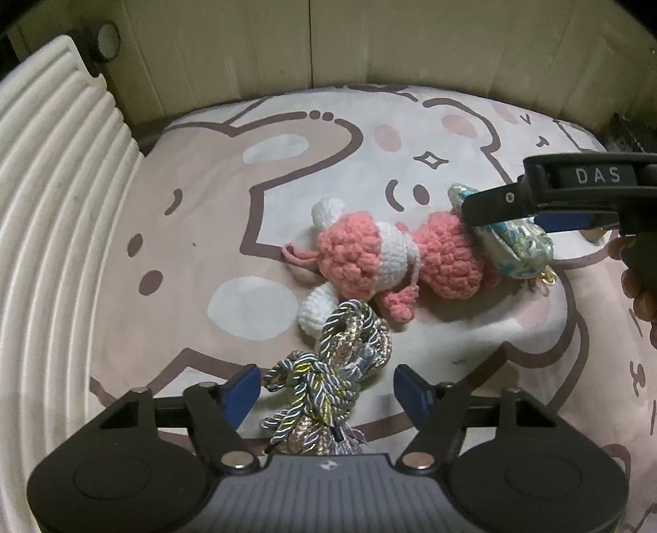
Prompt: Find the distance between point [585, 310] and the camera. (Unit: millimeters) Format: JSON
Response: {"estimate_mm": 201}

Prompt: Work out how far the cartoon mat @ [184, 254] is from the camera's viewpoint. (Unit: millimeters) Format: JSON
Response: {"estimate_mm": 227}

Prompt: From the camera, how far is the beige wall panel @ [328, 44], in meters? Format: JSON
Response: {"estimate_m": 0.268}

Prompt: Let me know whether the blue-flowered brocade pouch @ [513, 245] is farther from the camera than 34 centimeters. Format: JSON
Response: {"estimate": false}

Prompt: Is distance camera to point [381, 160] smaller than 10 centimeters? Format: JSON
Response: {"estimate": false}

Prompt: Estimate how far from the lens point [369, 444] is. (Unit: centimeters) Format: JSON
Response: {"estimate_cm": 16.7}

